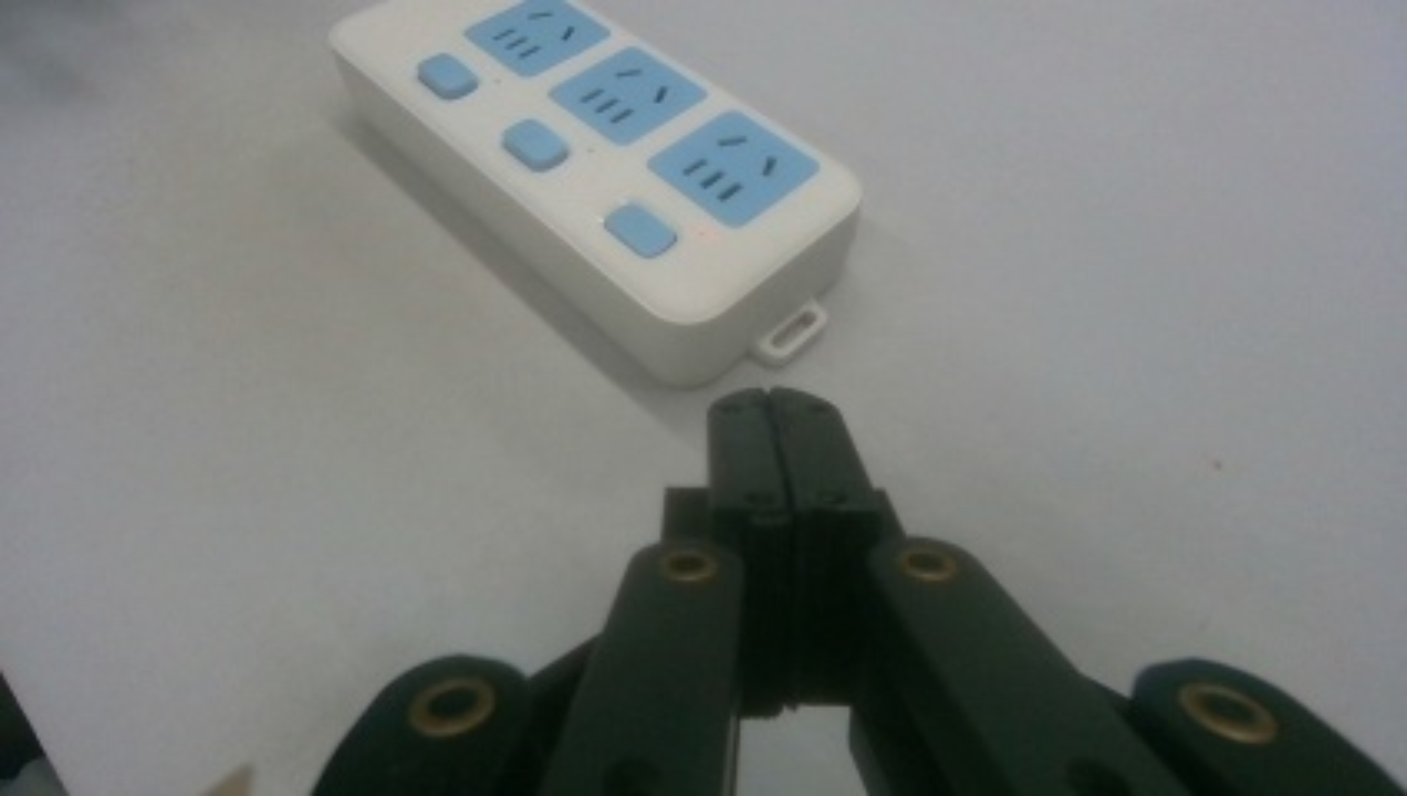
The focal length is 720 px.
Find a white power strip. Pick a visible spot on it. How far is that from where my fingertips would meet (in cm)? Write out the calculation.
Where the fingertips would meet: at (759, 439), depth ≈ 11.2 cm
White power strip: at (648, 190), depth ≈ 18.4 cm
Forward = object depth − fingertip depth = 18.4 − 11.2 = 7.2 cm
Right of the fingertips ≈ -2.2 cm
Down from the fingertips ≈ -5.9 cm
Distance = √(forward² + right² + down²) = √(7.2² + (-2.2)² + (-5.9)²) = 9.6 cm
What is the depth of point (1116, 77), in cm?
26.0
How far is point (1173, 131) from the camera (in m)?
0.244
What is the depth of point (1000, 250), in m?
0.215
